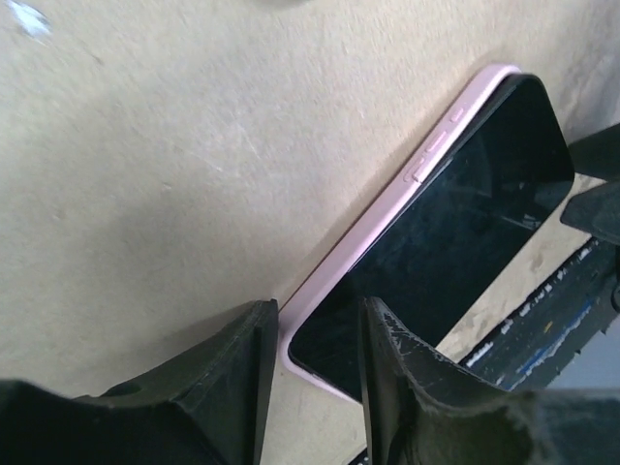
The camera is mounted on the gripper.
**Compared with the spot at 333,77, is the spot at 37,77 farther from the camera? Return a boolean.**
false

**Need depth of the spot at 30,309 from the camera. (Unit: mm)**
112 millimeters

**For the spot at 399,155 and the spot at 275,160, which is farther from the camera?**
the spot at 399,155

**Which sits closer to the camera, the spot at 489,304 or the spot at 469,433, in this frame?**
the spot at 469,433

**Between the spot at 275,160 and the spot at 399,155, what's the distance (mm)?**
53 millimeters

